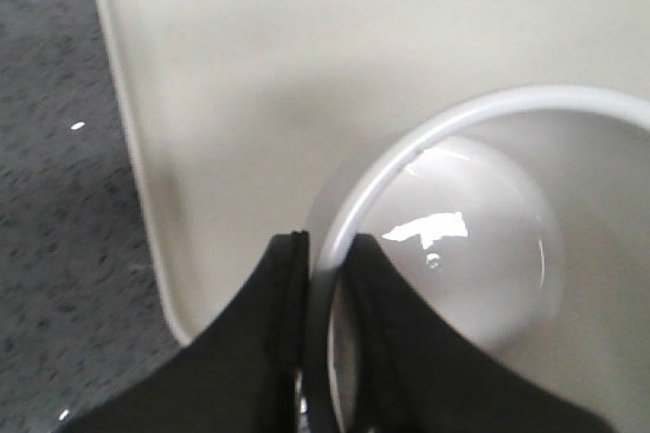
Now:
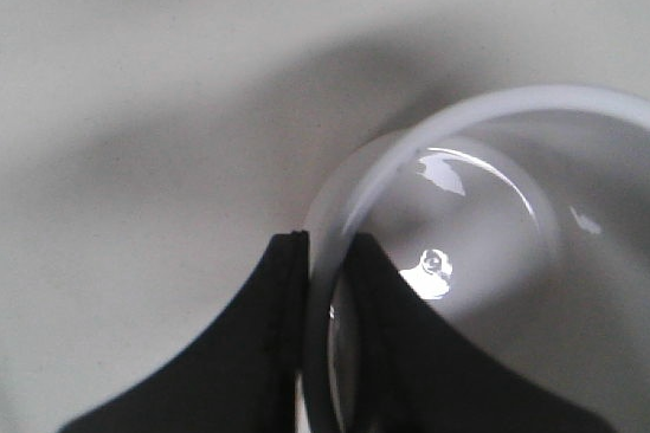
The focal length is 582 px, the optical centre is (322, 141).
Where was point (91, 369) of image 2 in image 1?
[244, 181]
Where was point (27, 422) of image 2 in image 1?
[200, 210]
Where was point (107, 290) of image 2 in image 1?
[259, 132]
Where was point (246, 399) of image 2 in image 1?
on the gripper
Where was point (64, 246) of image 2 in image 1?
[235, 100]
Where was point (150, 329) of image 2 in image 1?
[284, 162]
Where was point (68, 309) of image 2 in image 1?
[233, 140]
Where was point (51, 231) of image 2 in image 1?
[228, 89]
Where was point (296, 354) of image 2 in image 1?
on the gripper
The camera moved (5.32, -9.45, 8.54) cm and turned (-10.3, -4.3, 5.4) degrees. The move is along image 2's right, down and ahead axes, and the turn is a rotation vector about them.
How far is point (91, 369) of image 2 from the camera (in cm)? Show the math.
Same point in image 1: (244, 181)
Lens distortion: small
Corrected for the turn = (244, 181) rotated by (10.3, 4.3, -5.4) degrees = (287, 81)
Parallax in y = 81 - 369 = -288 px
Pixels from centre = 81 - 141 = -60 px
Depth = (focal length * move down - pixels from centre * move ahead) / parallax = (582 * (-9.45) - (-60) * 8.54) / (-288) = (-5499.9 - (-512.4)) / (-288) = -4987.5 / (-288) = 17.3 cm
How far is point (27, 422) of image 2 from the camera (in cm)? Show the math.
Same point in image 1: (200, 210)
Lens distortion: small
Corrected for the turn = (200, 210) rotated by (10.3, 4.3, -5.4) degrees = (248, 114)
Parallax in y = 114 - 422 = -308 px
Pixels from centre = 114 - 141 = -27 px
Depth = (focal length * move down - pixels from centre * move ahead) / parallax = (582 * (-9.45) - (-27) * 8.54) / (-308) = (-5499.9 - (-230.58)) / (-308) = -5269.32 / (-308) = 17.1 cm
